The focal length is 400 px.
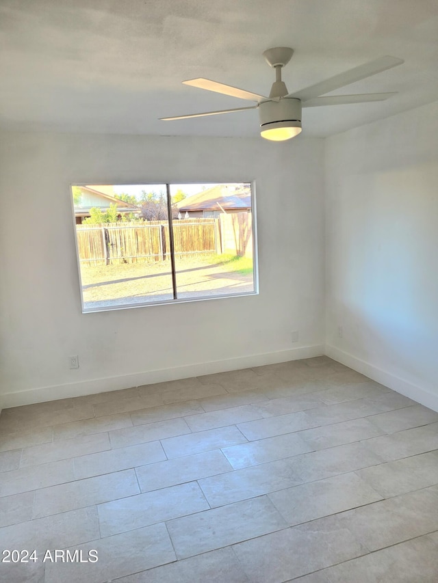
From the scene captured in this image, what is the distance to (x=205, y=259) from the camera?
4.15 metres

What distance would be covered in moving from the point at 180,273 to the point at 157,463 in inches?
75.6

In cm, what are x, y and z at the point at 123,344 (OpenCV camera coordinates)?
(-92, 51, 388)

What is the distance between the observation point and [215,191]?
13.4ft

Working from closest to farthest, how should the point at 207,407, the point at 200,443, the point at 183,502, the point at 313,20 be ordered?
the point at 313,20 → the point at 183,502 → the point at 200,443 → the point at 207,407

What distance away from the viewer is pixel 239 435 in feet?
9.86

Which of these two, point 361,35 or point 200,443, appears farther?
point 200,443

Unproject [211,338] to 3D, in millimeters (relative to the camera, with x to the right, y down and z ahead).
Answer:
(-81, 489, 4172)

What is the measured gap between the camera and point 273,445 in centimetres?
284

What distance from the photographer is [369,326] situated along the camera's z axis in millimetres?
3904

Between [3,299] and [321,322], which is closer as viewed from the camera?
[3,299]

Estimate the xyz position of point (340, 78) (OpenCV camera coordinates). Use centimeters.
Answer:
(54, -95, 180)

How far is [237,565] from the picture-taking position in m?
1.87

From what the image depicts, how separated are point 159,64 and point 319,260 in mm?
2914

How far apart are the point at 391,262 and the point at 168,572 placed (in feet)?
9.46

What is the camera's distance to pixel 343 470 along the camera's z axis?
2.53m

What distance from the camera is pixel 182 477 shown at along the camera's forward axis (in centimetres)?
253

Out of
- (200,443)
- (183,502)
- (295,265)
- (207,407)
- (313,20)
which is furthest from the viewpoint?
(295,265)

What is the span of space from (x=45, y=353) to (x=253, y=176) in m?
2.62

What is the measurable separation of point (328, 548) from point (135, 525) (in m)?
0.99

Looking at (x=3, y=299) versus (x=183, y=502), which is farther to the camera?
(x=3, y=299)

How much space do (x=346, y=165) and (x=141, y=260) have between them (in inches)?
88.0

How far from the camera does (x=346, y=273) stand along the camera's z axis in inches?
164
